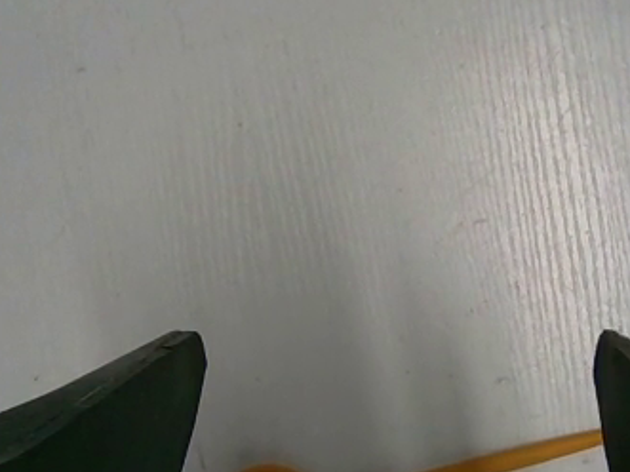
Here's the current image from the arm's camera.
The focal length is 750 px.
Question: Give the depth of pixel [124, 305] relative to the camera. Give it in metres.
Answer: Roughly 0.33 m.

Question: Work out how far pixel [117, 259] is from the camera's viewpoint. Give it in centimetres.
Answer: Roughly 33 cm.

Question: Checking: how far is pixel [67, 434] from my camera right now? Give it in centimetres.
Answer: Roughly 10 cm.

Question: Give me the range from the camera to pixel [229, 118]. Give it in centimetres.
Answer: Roughly 32 cm.

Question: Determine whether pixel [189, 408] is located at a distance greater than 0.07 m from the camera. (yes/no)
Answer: Yes.

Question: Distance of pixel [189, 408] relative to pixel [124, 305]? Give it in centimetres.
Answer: Roughly 19 cm.

